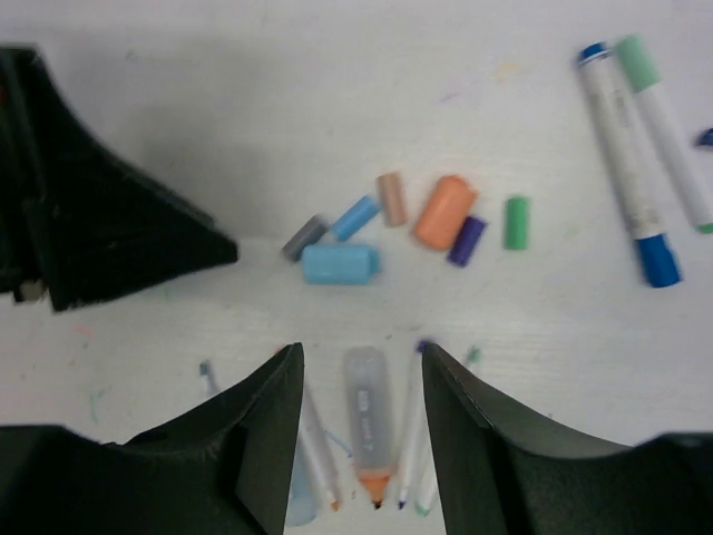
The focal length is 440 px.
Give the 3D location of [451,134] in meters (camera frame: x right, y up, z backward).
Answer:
(0.052, 0.084, -0.261)

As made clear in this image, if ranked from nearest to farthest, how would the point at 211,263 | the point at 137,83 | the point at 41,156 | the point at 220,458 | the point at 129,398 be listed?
the point at 220,458, the point at 41,156, the point at 211,263, the point at 137,83, the point at 129,398

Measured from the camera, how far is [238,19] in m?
0.261

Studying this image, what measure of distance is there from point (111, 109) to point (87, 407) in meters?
0.196

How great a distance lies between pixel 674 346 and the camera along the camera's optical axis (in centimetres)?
26.7

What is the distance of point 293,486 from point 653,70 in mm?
324

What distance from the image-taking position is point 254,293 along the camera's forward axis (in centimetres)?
27.8

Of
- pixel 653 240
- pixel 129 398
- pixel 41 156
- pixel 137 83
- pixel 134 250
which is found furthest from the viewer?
pixel 129 398

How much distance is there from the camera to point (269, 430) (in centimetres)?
9.9

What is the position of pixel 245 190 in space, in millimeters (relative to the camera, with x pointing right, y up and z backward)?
(-74, 52, -272)

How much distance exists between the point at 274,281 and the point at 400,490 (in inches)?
6.10

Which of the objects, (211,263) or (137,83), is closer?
(211,263)

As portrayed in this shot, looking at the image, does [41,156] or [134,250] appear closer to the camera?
[41,156]

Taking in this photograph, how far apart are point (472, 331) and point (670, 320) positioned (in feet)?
0.395

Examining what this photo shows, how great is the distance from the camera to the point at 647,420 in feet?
0.893

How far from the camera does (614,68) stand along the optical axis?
0.245 metres

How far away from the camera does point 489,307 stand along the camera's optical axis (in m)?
0.271

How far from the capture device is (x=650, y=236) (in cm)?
24.8

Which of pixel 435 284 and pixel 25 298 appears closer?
pixel 25 298

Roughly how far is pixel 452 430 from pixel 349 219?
177 mm

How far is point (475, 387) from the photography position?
4.11 inches

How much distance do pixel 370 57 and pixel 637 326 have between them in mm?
230

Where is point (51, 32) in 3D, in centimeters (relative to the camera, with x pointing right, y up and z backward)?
(-19.4, 15.0, -26.8)
